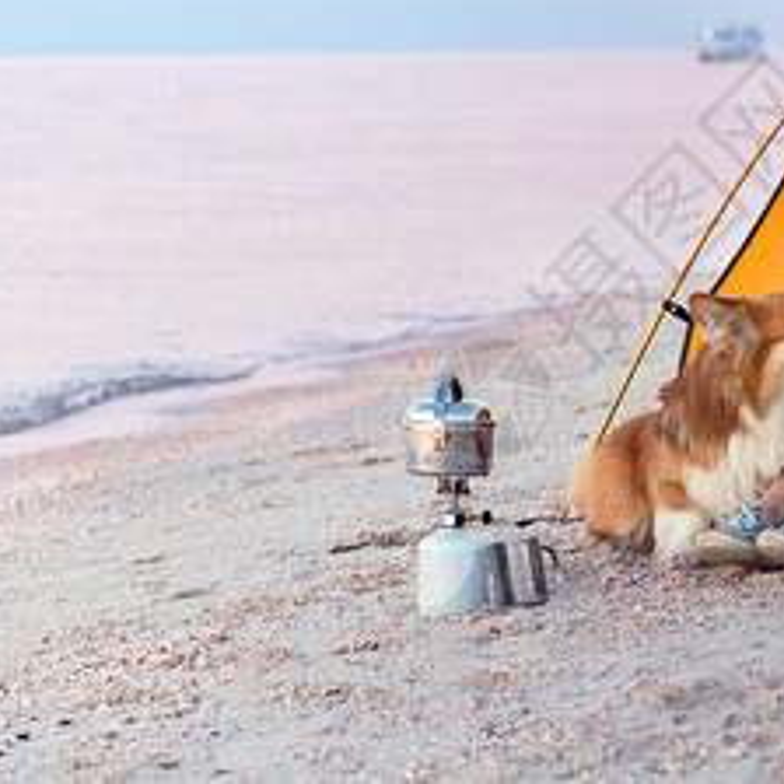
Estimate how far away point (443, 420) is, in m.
3.98
